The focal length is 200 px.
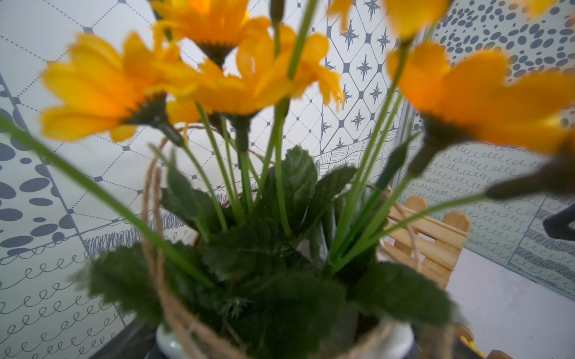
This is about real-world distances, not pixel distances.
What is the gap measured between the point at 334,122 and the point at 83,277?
1.583 feet

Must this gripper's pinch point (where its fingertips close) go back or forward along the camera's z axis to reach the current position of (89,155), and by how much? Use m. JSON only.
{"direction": "forward", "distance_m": 0.128}

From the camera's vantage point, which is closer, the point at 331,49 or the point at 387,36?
the point at 331,49

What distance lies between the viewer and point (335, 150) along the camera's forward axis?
49.5 centimetres

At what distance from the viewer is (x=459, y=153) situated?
1.919 ft

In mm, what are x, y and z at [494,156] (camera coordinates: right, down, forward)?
(553, -45, 526)

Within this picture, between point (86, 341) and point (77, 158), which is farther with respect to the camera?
point (86, 341)

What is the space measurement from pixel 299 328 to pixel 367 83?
21.50 inches

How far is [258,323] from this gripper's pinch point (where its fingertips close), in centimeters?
3.3

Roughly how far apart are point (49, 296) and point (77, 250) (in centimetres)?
5.8

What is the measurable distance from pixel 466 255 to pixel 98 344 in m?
0.795

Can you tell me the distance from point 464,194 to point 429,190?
0.301 ft

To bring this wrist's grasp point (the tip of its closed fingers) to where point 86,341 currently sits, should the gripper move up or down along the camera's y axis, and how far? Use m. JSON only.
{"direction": "down", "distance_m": 0.165}

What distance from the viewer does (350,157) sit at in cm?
54.4

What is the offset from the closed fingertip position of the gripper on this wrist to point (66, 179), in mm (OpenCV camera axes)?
(-235, -46, 122)

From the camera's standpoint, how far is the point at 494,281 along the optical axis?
469 millimetres

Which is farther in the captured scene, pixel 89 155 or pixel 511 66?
pixel 511 66

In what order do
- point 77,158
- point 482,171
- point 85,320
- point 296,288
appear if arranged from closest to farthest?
point 296,288 → point 77,158 → point 85,320 → point 482,171

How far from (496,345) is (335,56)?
0.581m

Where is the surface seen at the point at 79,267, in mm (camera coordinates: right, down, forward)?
(-251, 106, 247)

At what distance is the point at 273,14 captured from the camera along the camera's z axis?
6.3 centimetres

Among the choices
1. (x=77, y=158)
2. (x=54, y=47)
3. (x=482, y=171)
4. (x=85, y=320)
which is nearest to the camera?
(x=54, y=47)

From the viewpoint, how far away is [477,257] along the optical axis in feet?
1.746

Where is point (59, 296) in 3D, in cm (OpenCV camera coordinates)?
(-27.2, 13.8, 24.3)

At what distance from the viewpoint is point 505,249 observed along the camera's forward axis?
559 millimetres

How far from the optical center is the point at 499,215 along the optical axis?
550 millimetres

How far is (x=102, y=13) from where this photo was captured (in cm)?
19.8
